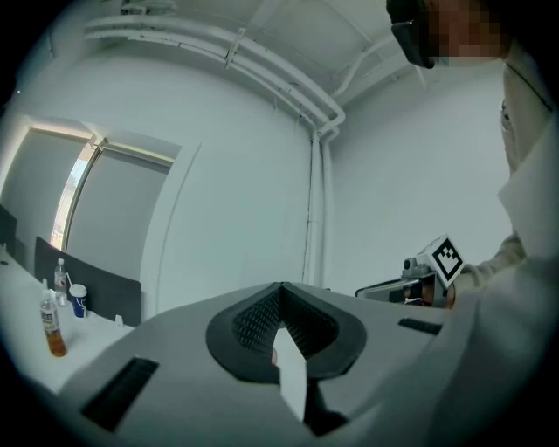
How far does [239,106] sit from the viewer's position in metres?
0.958

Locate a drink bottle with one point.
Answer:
(55,314)

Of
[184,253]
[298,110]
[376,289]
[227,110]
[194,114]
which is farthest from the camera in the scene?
[298,110]

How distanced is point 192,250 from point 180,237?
0.300ft

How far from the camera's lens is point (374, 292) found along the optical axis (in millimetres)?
171

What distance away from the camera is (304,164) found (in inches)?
52.77

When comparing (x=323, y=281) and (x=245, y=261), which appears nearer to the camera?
(x=245, y=261)

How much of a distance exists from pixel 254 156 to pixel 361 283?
1.339 m

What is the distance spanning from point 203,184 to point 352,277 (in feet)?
4.308

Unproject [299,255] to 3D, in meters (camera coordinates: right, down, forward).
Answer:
(0.169, 0.282, 1.087)

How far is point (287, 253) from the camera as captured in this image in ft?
3.332

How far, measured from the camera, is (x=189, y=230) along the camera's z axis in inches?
24.99

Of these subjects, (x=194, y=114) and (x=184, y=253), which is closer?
(x=184, y=253)

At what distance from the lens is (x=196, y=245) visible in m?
0.645

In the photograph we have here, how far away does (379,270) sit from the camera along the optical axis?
85.6 centimetres

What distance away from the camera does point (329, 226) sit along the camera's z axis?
48.98 inches

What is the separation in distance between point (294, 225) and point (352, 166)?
0.948 metres

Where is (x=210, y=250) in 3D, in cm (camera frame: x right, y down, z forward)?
(-38.2, 15.9, 68.6)
